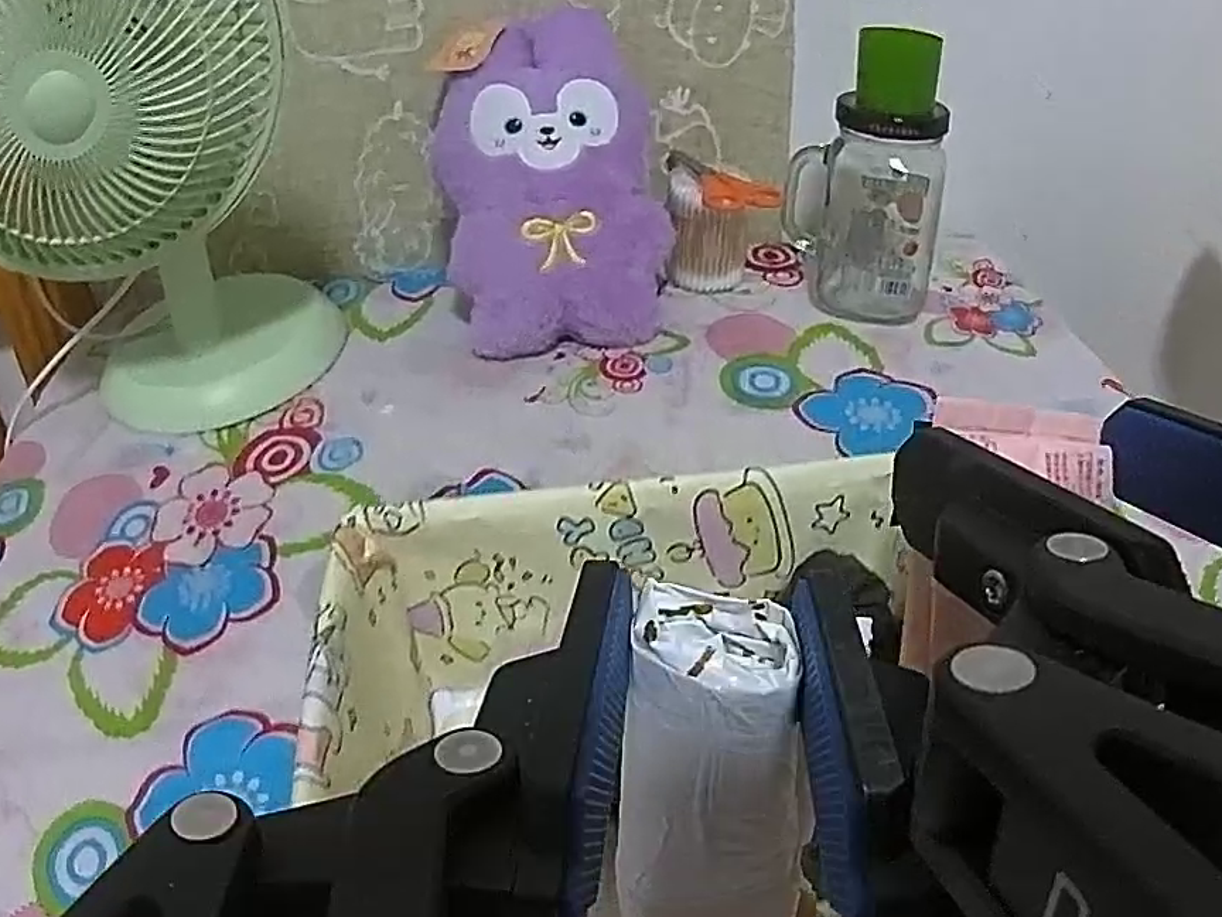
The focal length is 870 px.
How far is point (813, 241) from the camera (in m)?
0.571
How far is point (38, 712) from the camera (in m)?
0.272
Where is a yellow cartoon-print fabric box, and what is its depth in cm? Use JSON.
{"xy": [470, 593], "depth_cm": 27.7}
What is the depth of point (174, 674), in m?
0.304
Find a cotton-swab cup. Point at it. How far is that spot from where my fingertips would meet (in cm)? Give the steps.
Where the fingertips would meet: at (701, 590), depth ≈ 13.1 cm
Cotton-swab cup: at (717, 232), depth ≈ 57.6 cm
Forward = object depth − fingertip depth = 57.6 − 13.1 = 44.5 cm
Right of the fingertips ≈ 1.0 cm
Down from the fingertips ≈ -12.2 cm
Total distance = √(forward² + right² + down²) = √(44.5² + 1.0² + (-12.2)²) = 46.2 cm
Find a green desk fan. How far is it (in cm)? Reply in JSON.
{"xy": [94, 112], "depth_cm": 30.8}
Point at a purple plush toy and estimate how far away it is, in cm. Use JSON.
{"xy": [555, 197], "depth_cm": 49.9}
